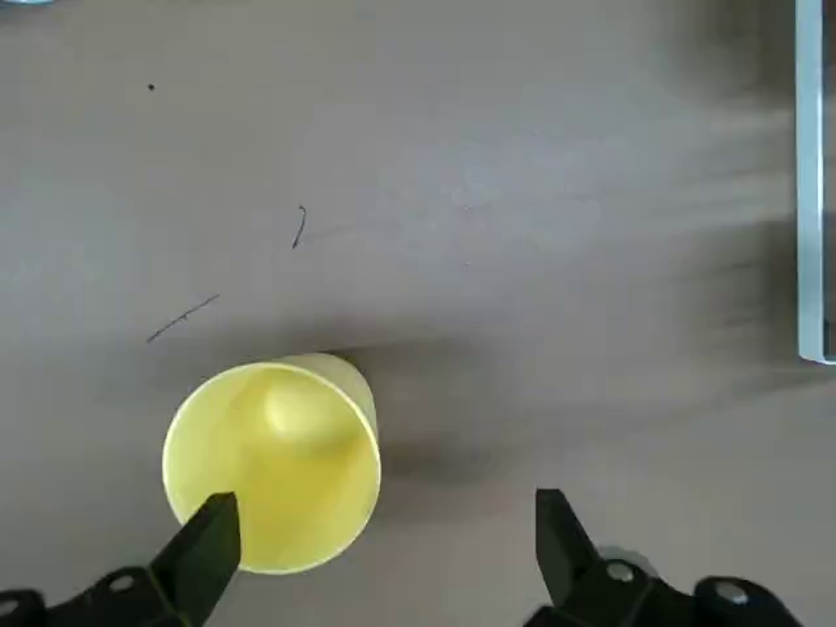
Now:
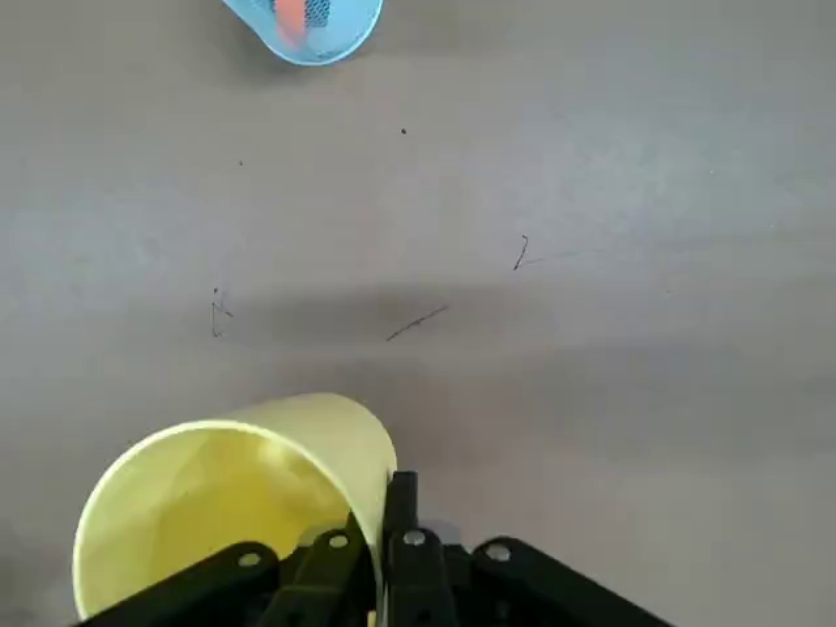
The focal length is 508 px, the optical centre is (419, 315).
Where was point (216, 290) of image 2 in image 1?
out of view
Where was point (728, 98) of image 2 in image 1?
[508, 49]
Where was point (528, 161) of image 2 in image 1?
[299, 120]
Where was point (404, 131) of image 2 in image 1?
[151, 86]
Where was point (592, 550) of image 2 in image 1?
[408, 569]
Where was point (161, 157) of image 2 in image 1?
out of view
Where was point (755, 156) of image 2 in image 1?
[541, 111]
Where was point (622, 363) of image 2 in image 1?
[422, 348]
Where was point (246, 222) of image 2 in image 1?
out of view
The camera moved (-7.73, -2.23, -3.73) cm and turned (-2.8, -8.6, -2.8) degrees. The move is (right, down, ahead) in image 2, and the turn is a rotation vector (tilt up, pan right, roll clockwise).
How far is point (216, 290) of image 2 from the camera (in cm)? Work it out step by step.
Match in image 1: out of view, so can't triangulate
Depth by eye ≈ 32.5 cm
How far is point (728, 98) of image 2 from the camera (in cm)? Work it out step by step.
Match in image 1: (508, 49)
Lens distortion: small
Without the rotation = (508, 49) rotated by (2.8, 8.6, 2.8) degrees = (608, 11)
Parallax in x = 608 − 728 = -120 px
Pixels from centre = 608 − 419 = 189 px
Depth = (focal length × move right − pixels from centre × move ahead) / parallax = (508 × (-7.73) − 189 × (-3.73)) / (-120) = (-3926.84 − (-704.97)) / (-120) = -3221.87 / (-120) = 26.8 cm
